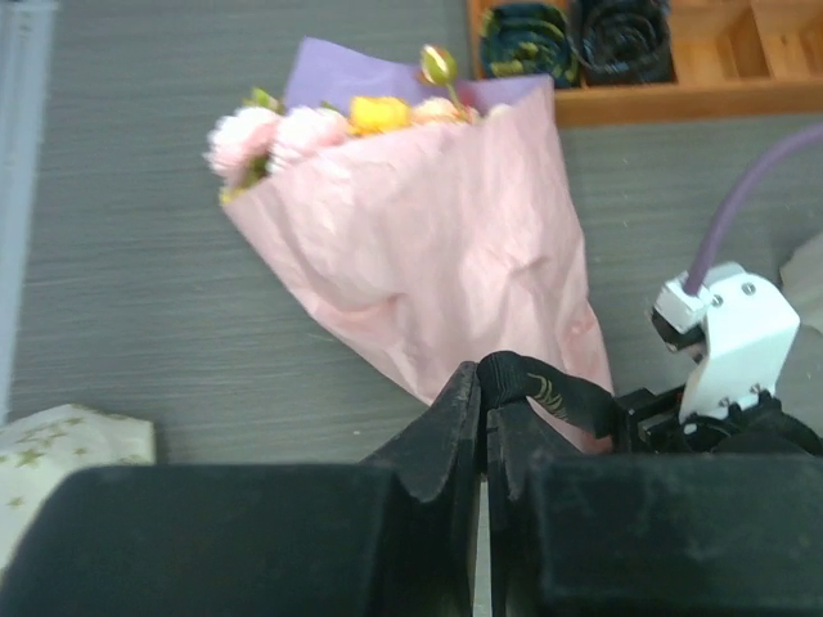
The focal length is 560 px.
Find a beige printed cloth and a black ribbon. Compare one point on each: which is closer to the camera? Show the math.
Beige printed cloth: at (8, 465), depth ≈ 33.6 cm
Black ribbon: at (621, 44), depth ≈ 47.0 cm
Depths: 33.6 < 47.0
Closer to the camera: beige printed cloth
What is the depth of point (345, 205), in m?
0.379
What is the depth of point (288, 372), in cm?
44.3
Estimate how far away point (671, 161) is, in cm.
50.8
